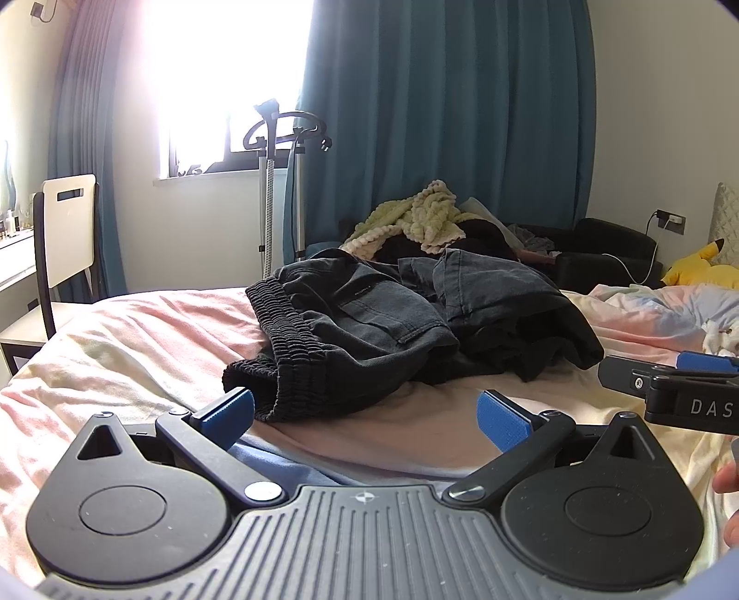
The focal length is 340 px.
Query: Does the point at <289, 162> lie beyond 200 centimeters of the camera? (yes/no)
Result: No
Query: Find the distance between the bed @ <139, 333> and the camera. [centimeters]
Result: About 40.8 centimeters
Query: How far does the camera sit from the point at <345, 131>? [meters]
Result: About 1.397 meters
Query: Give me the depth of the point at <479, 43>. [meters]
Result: About 1.266 meters
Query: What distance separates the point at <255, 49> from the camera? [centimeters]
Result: About 129.1 centimeters
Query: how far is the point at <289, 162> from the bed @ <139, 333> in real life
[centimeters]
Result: About 103.4 centimeters
